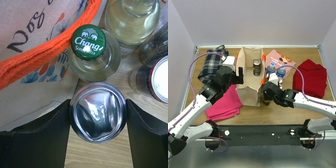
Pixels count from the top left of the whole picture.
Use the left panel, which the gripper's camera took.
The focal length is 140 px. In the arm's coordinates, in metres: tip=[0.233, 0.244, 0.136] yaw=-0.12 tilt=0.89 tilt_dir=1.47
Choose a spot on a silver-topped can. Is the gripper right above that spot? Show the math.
Silver-topped can: at (97, 112)
Spot straight below the gripper: (98, 102)
Error right in the image: about 0.001 m
Error up in the image: about -0.005 m
Image right, in the arm's axes = (cos(yaw), sin(yaw)) = (cos(-0.12), sin(-0.12)) = (0.993, -0.120)
Image up, in the arm's axes = (-sin(yaw), cos(yaw)) = (0.120, 0.993)
Move = error right * image right + error up * image up = 0.001 * (0.993, -0.120) + (-0.005) * (0.120, 0.993) = (0.000, -0.005) m
Target = tip + move = (0.233, 0.244) + (0.000, -0.005) = (0.233, 0.239) m
Distance to move = sqrt(0.000^2 + (-0.005)^2) = 0.005 m
Lined up (within 0.02 m)? 0.005 < 0.02, so yes
